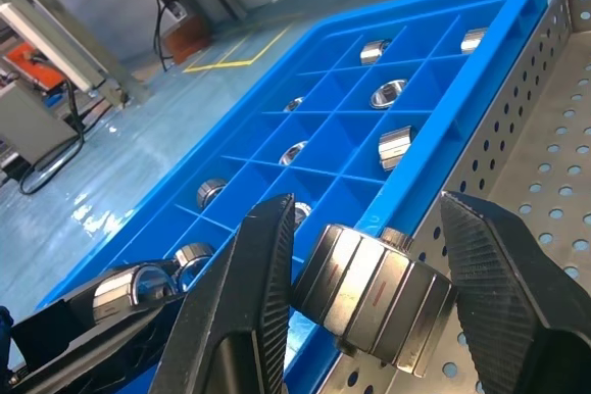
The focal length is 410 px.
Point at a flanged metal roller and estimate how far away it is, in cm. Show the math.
Location: (384, 302)
Edges: (307, 264), (445, 322)
Span in pixels = sqrt((445 - 307)^2 + (322 - 264)^2) = 150 px
Actual span ≈ 3.4 cm
Depth = focal length * actual span / span in pixels = 410 * 3.4 / 150 = 9.3 cm
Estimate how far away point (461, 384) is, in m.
0.17
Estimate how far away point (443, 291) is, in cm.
9.1
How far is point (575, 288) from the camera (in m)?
0.07
